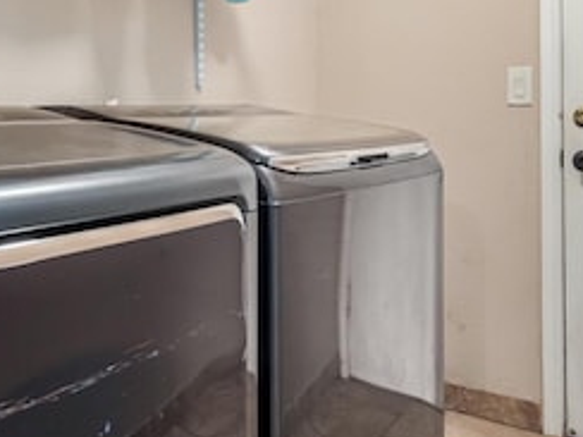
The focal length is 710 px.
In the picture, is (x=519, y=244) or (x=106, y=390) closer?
(x=106, y=390)

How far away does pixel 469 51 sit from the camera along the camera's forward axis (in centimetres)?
245

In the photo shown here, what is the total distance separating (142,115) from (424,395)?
0.84 metres

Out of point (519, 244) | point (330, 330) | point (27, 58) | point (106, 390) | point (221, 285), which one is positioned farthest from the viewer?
point (519, 244)

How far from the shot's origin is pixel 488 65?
2.42 m

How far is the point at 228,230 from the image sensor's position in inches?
39.7

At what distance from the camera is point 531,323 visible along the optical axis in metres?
2.49

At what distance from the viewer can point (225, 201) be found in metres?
1.01

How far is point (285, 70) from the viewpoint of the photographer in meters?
2.57

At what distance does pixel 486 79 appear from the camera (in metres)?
2.44

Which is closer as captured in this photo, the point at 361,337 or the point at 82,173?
the point at 82,173

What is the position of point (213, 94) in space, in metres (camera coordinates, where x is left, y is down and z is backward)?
(0.25, -0.40, -2.22)

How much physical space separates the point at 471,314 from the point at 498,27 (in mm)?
984

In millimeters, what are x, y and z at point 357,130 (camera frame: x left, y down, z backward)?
(-135, -191, -1504)

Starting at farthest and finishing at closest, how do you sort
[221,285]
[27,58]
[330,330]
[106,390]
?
[27,58] → [330,330] → [221,285] → [106,390]

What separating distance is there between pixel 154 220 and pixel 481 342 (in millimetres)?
1944

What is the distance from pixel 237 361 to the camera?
106 cm

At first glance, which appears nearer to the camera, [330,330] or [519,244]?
[330,330]

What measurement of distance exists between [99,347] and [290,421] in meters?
0.46

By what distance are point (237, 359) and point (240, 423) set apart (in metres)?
0.10

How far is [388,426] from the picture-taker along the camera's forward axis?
4.84 feet

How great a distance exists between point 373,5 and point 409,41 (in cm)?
20

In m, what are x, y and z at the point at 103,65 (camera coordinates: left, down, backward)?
(0.49, -0.40, -1.79)
